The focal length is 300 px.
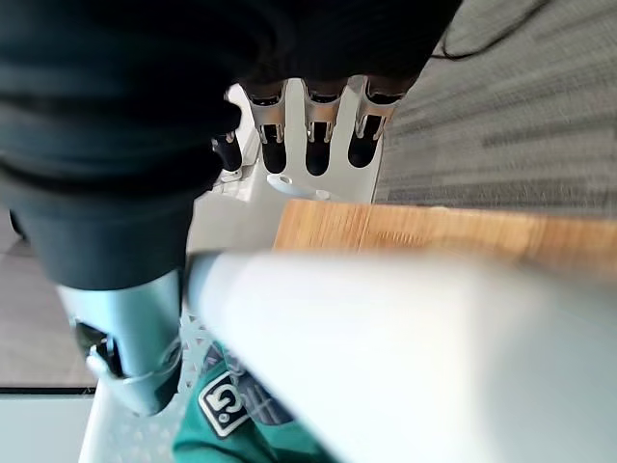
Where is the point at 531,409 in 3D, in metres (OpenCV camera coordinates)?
(0.053, 0.037, 0.068)

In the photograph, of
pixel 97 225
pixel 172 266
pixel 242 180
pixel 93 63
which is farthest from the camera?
pixel 242 180

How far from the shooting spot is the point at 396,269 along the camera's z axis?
0.098m

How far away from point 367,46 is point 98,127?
6.0 cm

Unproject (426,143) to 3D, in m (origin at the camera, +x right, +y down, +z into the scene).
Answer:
(0.314, -0.245, 0.721)

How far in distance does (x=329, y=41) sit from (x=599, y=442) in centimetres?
9.8

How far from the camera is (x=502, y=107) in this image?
23.16 inches

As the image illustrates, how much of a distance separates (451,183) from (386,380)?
2.191ft

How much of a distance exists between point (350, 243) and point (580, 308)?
0.195 m

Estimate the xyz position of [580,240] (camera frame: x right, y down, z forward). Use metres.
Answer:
(0.123, -0.002, 0.129)

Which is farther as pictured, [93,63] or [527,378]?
[527,378]

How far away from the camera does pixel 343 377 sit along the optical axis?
0.089 m

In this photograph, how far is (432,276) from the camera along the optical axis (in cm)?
8.9

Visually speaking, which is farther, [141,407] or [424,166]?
[424,166]

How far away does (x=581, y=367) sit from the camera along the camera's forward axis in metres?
0.068

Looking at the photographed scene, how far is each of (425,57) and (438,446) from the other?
10.1cm

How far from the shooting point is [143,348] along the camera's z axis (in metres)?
0.099

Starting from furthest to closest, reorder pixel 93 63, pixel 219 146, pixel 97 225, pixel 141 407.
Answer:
pixel 219 146
pixel 141 407
pixel 97 225
pixel 93 63

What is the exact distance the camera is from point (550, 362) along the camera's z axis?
70 millimetres

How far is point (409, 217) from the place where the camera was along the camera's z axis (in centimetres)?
21.4

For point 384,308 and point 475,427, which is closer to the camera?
point 475,427

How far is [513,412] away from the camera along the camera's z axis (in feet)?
0.223
